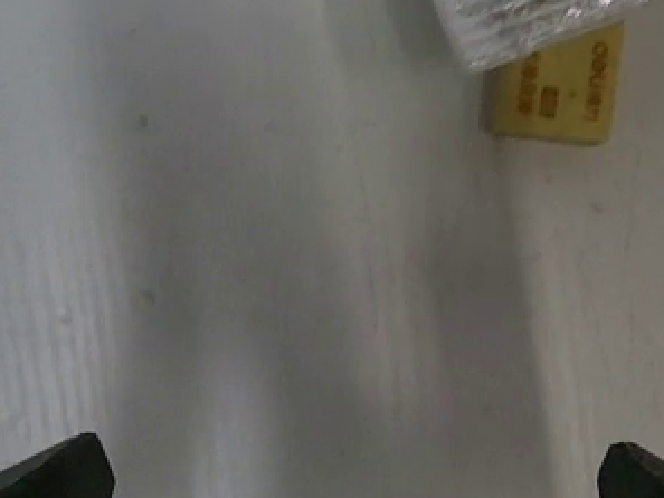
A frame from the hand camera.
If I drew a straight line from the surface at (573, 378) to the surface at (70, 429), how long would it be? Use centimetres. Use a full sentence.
The surface at (573, 378) and the surface at (70, 429) sit about 10.3 cm from each other.
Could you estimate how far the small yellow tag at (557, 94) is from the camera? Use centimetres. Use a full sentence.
The camera's distance to the small yellow tag at (557, 94) comes out to 16.5 cm.
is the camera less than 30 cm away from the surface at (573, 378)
Yep.
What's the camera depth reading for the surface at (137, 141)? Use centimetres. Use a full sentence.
Measured from the camera, the surface at (137, 141) is 17.5 cm away.
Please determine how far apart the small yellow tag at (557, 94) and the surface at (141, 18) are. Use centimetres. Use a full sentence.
From the small yellow tag at (557, 94) to the surface at (141, 18) it is 7.9 cm.
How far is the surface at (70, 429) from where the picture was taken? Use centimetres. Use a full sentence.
The camera is separated from the surface at (70, 429) by 17.7 cm.
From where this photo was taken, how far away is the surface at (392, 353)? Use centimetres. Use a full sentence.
The z-distance from the camera to the surface at (392, 353) is 17.7 cm.
